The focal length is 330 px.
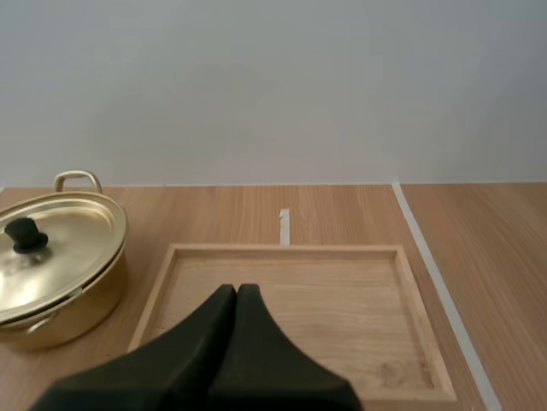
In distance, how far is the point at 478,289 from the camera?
0.34 m

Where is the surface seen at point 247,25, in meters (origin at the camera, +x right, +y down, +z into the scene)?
(-0.030, -0.198, 0.355)

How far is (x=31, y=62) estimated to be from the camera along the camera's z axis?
0.39 metres

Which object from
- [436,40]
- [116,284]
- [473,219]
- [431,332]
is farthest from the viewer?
[473,219]

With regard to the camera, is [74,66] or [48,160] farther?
[48,160]

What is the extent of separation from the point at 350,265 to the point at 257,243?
0.378 ft

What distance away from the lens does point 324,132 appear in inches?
17.39

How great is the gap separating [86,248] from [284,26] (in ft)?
0.99

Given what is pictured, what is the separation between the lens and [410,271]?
33.5 centimetres

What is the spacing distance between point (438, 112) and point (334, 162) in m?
0.14

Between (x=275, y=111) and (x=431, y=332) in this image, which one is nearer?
(x=431, y=332)

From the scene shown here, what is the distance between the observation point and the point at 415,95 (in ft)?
1.32

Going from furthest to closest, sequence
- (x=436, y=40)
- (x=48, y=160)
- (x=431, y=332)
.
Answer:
(x=48, y=160), (x=436, y=40), (x=431, y=332)

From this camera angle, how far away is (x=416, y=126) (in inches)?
17.00

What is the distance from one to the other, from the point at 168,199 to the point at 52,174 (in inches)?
7.44

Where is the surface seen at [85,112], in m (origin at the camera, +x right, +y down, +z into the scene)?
(-0.251, -0.127, 0.433)

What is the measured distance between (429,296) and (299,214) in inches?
7.32

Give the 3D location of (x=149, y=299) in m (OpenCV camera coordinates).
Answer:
(-0.121, 0.087, 0.319)

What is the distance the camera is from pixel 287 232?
42.1cm

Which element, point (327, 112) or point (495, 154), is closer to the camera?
point (327, 112)

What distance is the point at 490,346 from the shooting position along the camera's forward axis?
0.967ft

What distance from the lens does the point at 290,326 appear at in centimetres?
30.8

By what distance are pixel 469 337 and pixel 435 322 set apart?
0.03 meters
